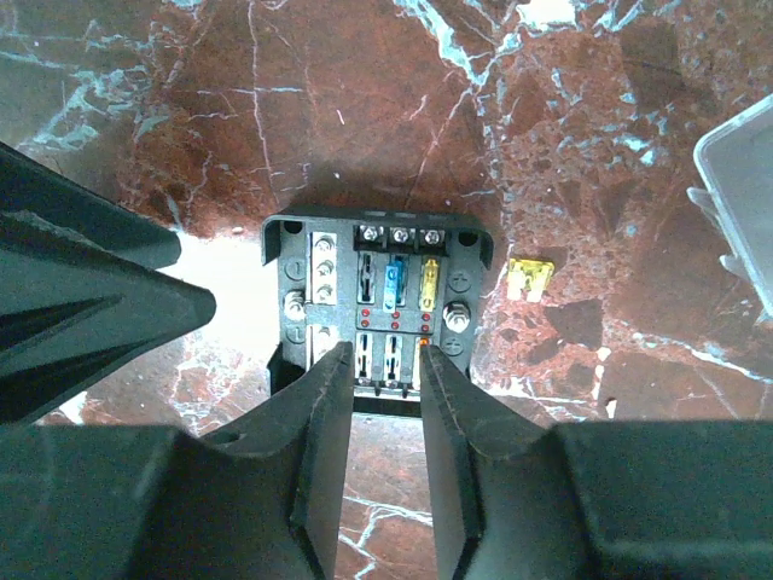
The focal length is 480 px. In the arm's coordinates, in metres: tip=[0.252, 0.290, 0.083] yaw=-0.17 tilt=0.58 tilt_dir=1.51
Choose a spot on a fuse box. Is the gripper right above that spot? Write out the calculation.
Fuse box: at (384, 283)
Going straight down, the gripper lands at: (383, 306)
Offset right in the picture ≈ 0.000 m
Offset up in the picture ≈ 0.009 m
Picture right, in the arm's axes = (cos(yaw), sin(yaw)) = (cos(-0.17), sin(-0.17)) = (0.986, -0.169)
Picture up, in the arm's axes = (-sin(yaw), cos(yaw)) = (0.169, 0.986)
Move = offset right * picture right + offset up * picture up = 0.000 * (0.986, -0.169) + 0.009 * (0.169, 0.986) = (0.002, 0.009) m
Target = tip + move = (0.252, 0.290) + (0.002, 0.009) = (0.254, 0.299) m
Distance to move = sqrt(0.002^2 + 0.009^2) = 0.009 m
Lined up (within 0.02 m)? 0.009 < 0.02, so yes
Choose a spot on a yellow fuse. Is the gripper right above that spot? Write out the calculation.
Yellow fuse: at (527, 274)
Going straight down, the gripper lands at: (383, 306)
Offset right in the picture ≈ 0.061 m
Offset up in the picture ≈ 0.007 m
Picture right, in the arm's axes = (cos(yaw), sin(yaw)) = (cos(-0.17), sin(-0.17)) = (0.986, -0.169)
Picture up, in the arm's axes = (-sin(yaw), cos(yaw)) = (0.169, 0.986)
Move = offset right * picture right + offset up * picture up = 0.061 * (0.986, -0.169) + 0.007 * (0.169, 0.986) = (0.061, -0.003) m
Target = tip + move = (0.252, 0.290) + (0.061, -0.003) = (0.313, 0.287) m
Distance to move = sqrt(0.061^2 + (-0.003)^2) = 0.061 m
Lined up (within 0.02 m)? 0.061 >= 0.02, so no
